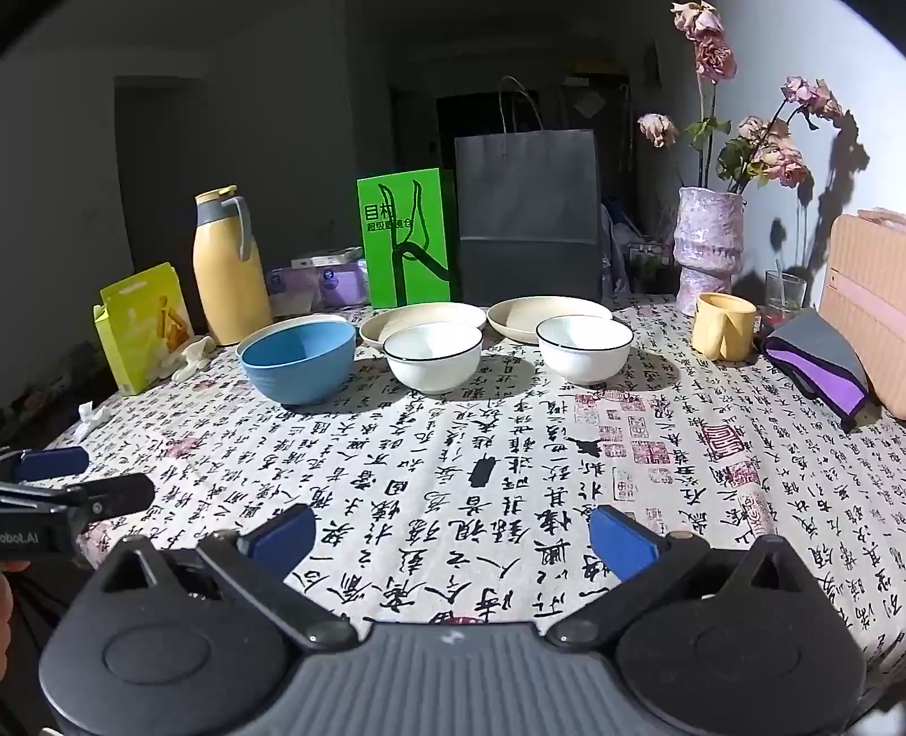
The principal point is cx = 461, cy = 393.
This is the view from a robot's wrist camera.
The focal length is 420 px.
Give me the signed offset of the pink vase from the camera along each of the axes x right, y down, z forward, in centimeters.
(43.7, -31.8, 57.7)

